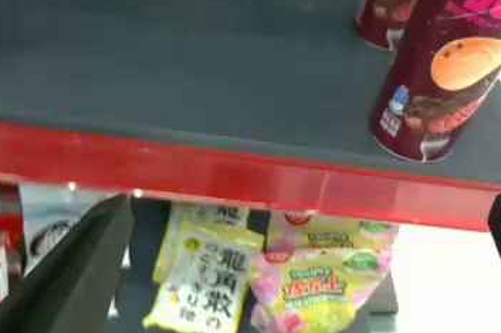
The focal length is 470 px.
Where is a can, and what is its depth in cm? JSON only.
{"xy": [477, 9], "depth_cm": 23.6}
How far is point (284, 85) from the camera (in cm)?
36.1
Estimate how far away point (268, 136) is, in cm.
32.6
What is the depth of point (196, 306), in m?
0.672
